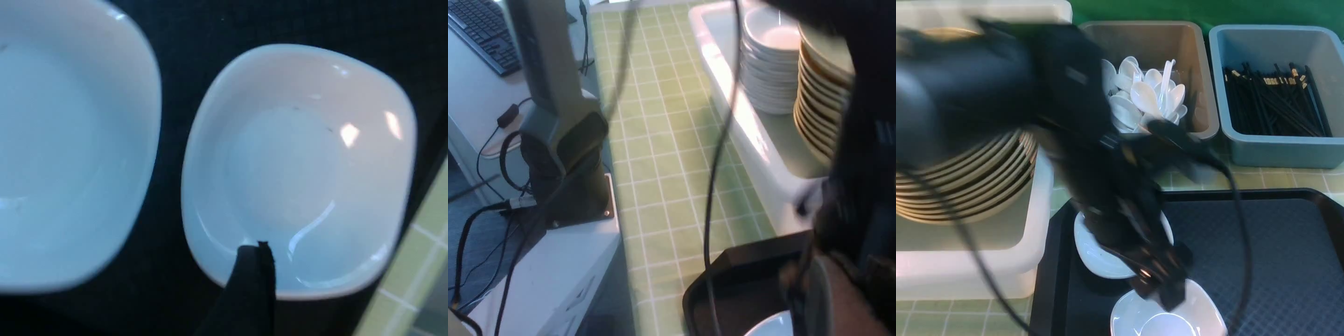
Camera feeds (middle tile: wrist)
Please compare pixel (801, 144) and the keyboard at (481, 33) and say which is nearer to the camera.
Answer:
Pixel (801, 144), I think.
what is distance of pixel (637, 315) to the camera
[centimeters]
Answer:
Depth: 50.4 centimeters.
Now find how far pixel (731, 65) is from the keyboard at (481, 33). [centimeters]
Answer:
Close to 84.6 centimeters.
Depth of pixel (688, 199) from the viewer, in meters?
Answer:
Close to 0.619 meters.
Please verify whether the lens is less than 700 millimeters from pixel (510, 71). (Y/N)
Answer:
N
